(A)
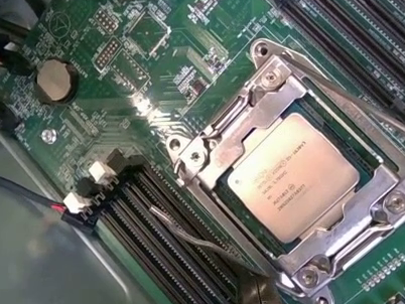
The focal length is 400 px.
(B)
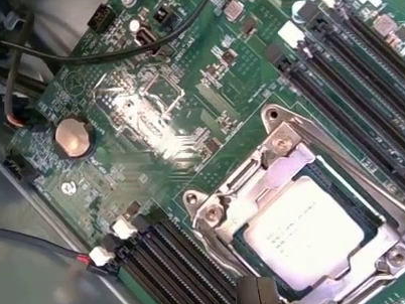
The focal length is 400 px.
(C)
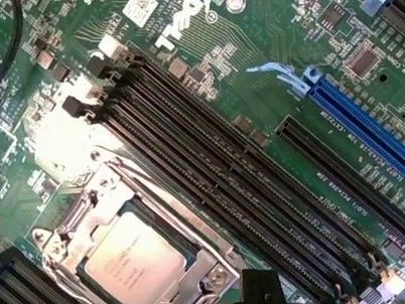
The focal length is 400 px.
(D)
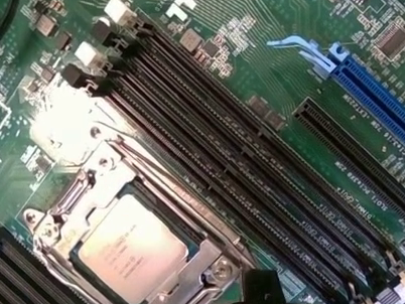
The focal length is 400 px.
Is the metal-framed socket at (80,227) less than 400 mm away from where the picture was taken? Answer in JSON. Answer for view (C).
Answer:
{"result": true}
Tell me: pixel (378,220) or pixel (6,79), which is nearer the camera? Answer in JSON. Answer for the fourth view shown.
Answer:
{"result": "pixel (378,220)"}
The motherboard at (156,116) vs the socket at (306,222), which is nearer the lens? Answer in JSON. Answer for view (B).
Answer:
{"result": "socket"}
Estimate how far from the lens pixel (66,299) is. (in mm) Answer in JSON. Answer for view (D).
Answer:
{"result_mm": 194}
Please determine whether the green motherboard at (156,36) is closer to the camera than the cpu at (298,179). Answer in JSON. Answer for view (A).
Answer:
{"result": false}
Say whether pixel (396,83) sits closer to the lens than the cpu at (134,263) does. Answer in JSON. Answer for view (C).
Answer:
{"result": true}
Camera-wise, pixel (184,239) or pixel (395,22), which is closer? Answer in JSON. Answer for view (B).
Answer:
{"result": "pixel (395,22)"}
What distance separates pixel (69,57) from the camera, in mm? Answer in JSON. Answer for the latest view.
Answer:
{"result_mm": 177}
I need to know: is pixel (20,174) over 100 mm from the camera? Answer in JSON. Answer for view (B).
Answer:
{"result": true}
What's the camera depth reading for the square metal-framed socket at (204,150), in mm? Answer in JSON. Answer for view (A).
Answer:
{"result_mm": 174}
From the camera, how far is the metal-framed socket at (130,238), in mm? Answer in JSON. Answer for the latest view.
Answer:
{"result_mm": 175}
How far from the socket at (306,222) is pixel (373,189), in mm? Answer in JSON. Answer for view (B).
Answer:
{"result_mm": 32}
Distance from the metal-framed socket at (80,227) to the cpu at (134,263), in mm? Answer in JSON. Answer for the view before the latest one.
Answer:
{"result_mm": 32}
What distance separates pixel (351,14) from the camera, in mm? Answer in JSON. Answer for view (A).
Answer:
{"result_mm": 154}
